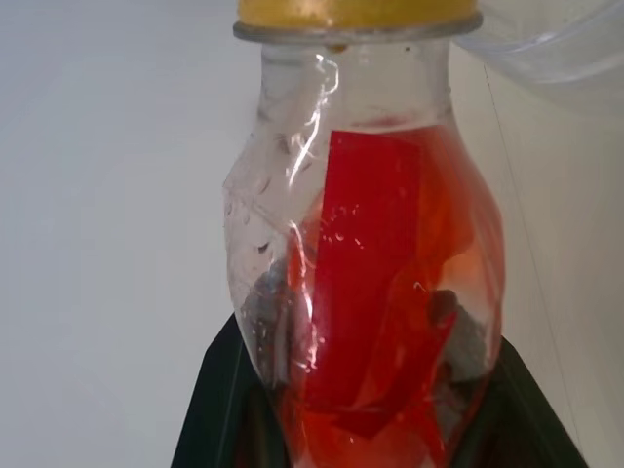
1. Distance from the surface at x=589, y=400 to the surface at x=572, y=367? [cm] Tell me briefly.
2cm or so.
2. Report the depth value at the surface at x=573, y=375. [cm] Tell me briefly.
Around 23cm.
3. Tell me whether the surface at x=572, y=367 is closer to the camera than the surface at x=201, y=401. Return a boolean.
False
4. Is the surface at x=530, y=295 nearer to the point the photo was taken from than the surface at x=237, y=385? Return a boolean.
False
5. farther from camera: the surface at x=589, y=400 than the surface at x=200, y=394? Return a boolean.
True
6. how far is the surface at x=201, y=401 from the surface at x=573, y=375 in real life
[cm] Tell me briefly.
Just about 25cm.
